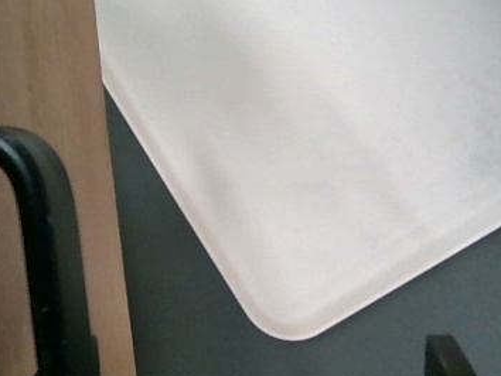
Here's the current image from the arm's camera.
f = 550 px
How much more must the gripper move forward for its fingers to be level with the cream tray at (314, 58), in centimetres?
21.1 centimetres.
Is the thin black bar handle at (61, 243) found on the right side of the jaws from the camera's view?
no
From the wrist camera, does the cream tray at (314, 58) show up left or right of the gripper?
Right for the cream tray at (314, 58).
